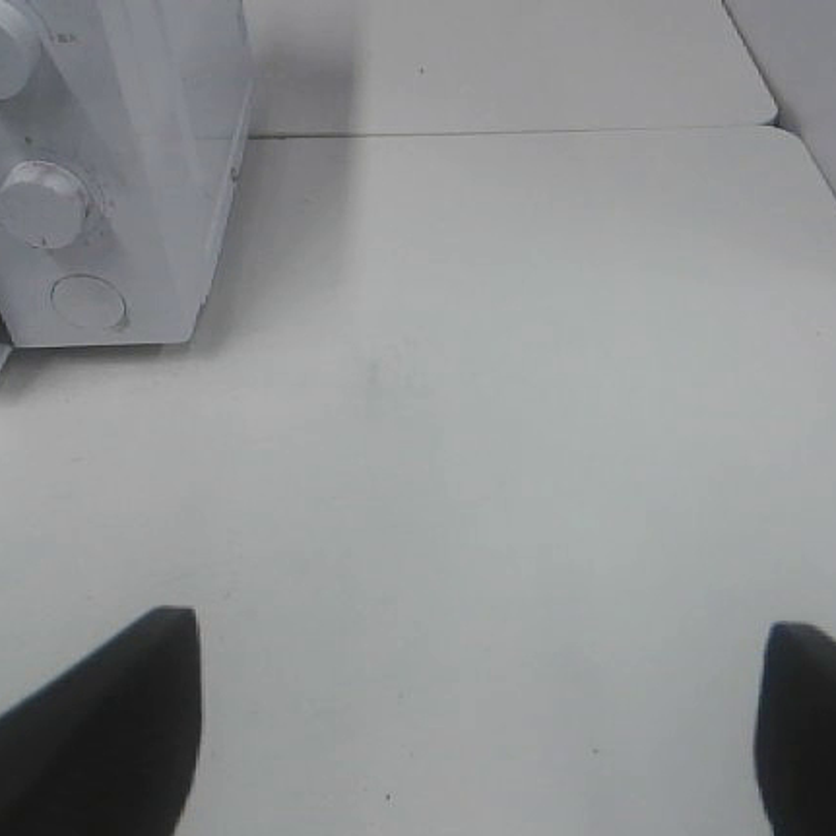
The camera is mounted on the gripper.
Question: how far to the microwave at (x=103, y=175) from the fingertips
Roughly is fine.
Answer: about 40 cm

